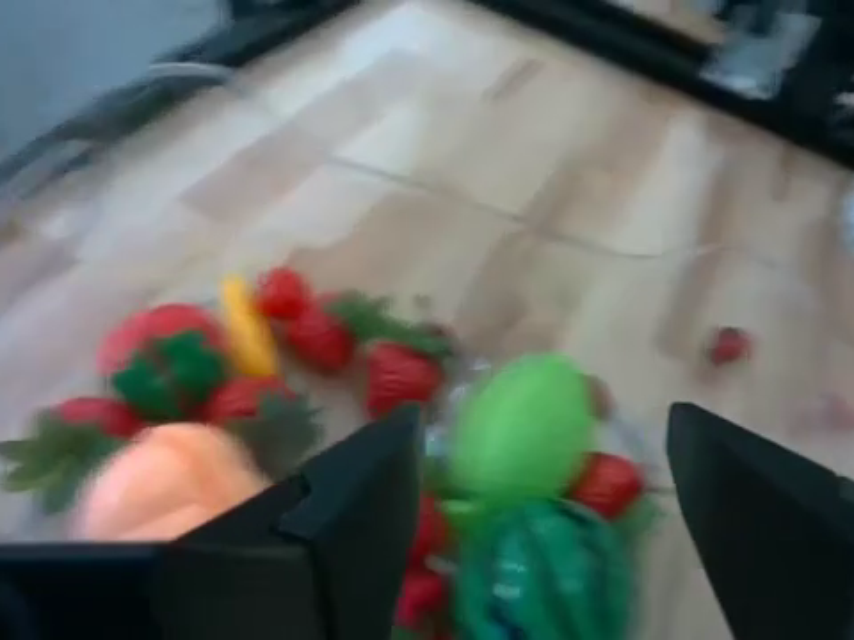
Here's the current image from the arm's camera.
* **the ribbed orange toy pumpkin side-to-side offset relative to the gripper:** 10.8 cm to the left.
* **the ribbed orange toy pumpkin axial distance ahead of gripper:** 5.4 cm.
* **nearest to gripper (the green fruit near x=523, y=424 | the striped watermelon):** The striped watermelon.
* **Image vertical correction to aim the jaws at the ribbed orange toy pumpkin:** Down.
